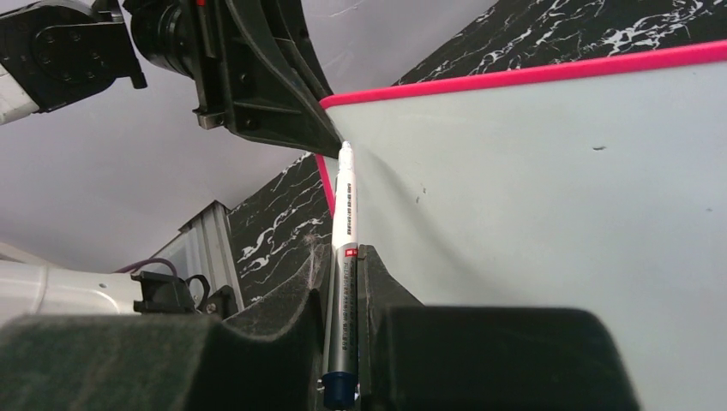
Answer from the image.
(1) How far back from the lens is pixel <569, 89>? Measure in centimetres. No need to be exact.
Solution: 15 cm
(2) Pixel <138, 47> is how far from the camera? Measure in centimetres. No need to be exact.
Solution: 29 cm
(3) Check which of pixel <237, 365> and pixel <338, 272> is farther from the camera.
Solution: Pixel <338, 272>
